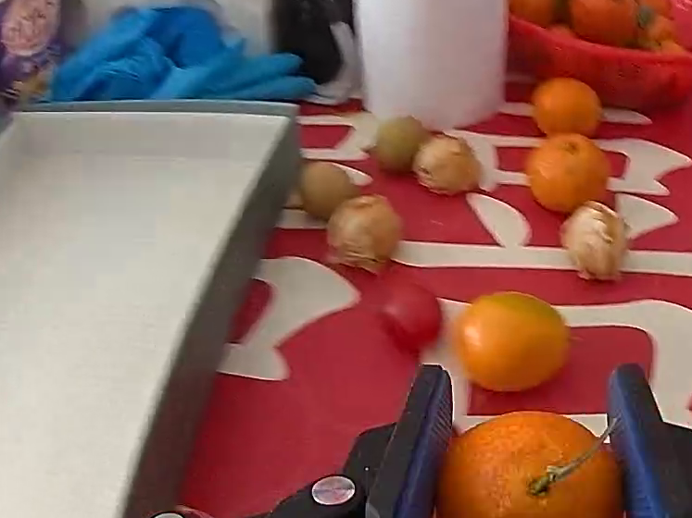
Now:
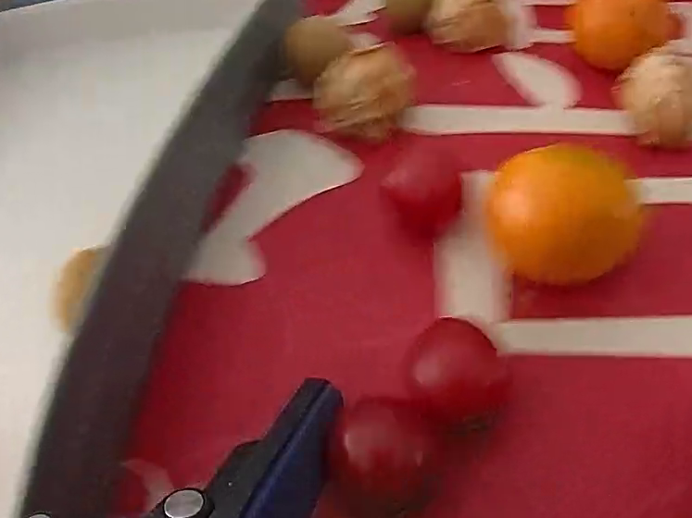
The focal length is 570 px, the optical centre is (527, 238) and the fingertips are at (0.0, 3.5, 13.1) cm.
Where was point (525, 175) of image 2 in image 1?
[481, 315]
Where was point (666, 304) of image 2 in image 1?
[588, 404]
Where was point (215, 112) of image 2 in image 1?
[244, 241]
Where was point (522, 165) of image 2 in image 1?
[480, 308]
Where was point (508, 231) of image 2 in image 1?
[469, 353]
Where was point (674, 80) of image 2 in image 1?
[603, 231]
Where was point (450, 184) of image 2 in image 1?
[430, 314]
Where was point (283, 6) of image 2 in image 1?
[293, 147]
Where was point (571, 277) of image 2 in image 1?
[513, 386]
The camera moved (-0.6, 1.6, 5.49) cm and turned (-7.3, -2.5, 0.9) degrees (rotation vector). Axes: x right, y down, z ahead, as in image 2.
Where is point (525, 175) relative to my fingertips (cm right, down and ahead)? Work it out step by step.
In image 1: (481, 315)
Lens distortion: small
With the camera's turn undone = (481, 315) rotated by (7.3, 2.5, -0.9) degrees = (507, 242)
Parallax in y = 242 - 175 = 67 px
Pixels from centre = 242 - 238 = 4 px
Depth = (focal length · move down - pixels from centre · move ahead) / parallax = (570 · 1.6 - 4 · 5.49) / 67 = (912 - 21.96) / 67 = 890.04 / 67 = 13.3 cm
Right of the camera = (x - centre x) · depth / focal length = (525 - 527) · 13.3 / 570 = 0.0 cm
Down from the camera = (y - centre y) · depth / focal length = (175 - 238) · 13.3 / 570 = -1.5 cm
From the fingertips = (right, down, depth) - fingertips = (0.0, -1.5, 13.3) - (0.0, 3.5, 13.1) = (0.0, -5.0, 0.2) cm
Would the fingertips close on that exact spot? no
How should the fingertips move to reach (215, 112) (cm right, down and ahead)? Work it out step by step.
In image 1: (244, 241)
Lens distortion: too large to triangulate
Depth ≈ 14.8 cm
Right of the camera ≈ -9.3 cm
Down from the camera ≈ -3.8 cm
From the fingertips = (right, down, depth) - fingertips = (-9.3, -3.8, 14.8) - (0.0, 3.5, 13.1) = (-9.3, -7.3, 1.7) cm
Would the fingertips close on that exact spot? no
